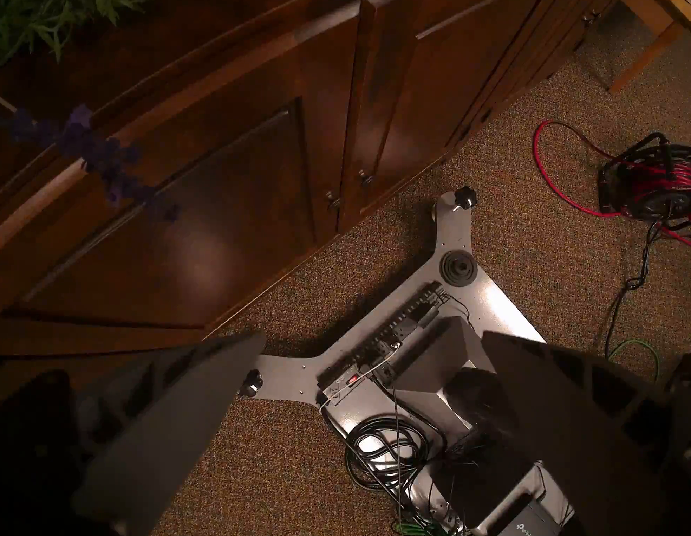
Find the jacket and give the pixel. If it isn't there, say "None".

None

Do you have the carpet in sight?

yes

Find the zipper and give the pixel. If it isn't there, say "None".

None

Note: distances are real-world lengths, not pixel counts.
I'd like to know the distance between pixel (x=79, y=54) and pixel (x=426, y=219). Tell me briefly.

Between pixel (x=79, y=54) and pixel (x=426, y=219), the distance is 90.6 cm.

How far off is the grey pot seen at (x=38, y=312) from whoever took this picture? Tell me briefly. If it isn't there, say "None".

None

